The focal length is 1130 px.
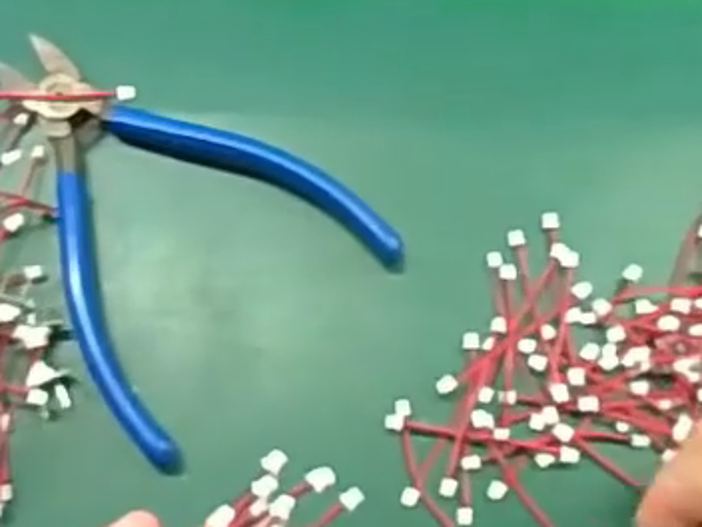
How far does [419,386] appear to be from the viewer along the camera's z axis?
1.177 ft

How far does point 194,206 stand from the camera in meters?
0.372

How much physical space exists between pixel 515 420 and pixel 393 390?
40mm

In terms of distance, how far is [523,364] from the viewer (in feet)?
1.146

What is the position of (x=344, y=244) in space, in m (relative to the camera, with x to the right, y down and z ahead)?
(-0.002, -0.006, 0.377)

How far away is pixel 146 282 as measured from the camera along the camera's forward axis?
14.29 inches

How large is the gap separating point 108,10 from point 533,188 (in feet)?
1.390

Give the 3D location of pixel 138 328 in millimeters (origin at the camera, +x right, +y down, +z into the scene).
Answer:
(-67, 21, 359)

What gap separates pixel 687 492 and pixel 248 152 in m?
0.176

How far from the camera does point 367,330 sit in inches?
14.47

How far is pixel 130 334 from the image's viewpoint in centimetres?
35.9

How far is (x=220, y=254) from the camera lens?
0.368 metres

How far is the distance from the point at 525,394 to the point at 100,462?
0.434ft

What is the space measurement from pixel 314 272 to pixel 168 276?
4.7 centimetres

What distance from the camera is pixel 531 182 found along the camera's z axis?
106.9cm

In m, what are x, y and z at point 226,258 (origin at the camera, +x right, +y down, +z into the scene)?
(-0.041, -0.002, 0.368)

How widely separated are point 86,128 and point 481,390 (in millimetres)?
156

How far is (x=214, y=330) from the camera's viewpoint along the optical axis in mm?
358
